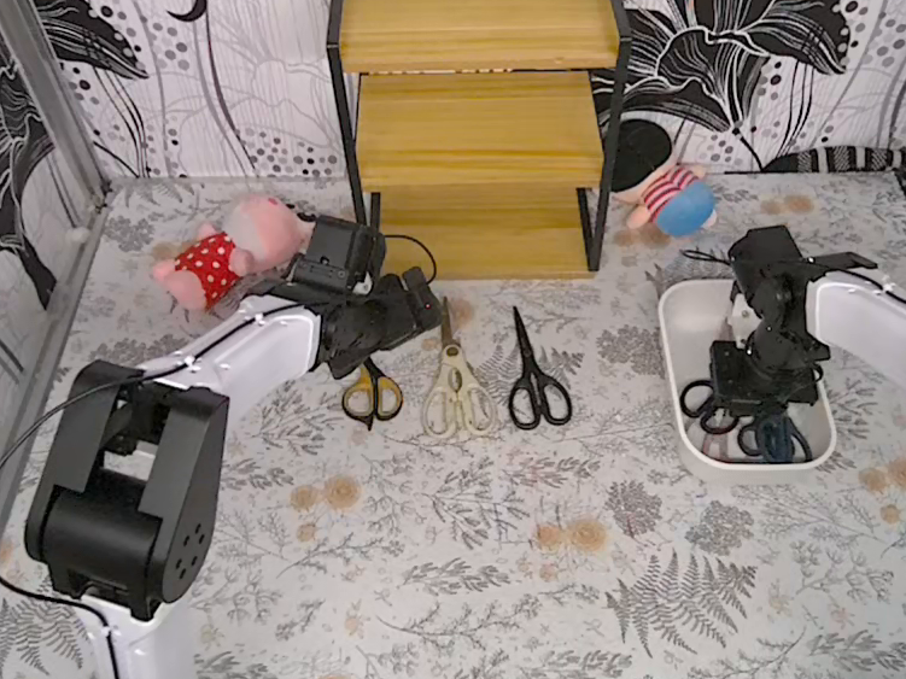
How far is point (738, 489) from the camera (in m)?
0.941
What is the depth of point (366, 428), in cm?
98.6
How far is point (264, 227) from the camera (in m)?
1.091
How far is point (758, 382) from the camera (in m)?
0.869
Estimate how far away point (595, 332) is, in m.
1.077
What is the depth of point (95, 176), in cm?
123.8
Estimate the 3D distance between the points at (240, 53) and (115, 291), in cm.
34.3
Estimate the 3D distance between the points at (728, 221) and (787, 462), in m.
0.374
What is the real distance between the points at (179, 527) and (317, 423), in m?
0.481
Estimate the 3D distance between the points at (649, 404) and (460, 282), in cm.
28.5
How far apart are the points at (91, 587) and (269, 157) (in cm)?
78.8
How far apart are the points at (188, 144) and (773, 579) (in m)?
0.914
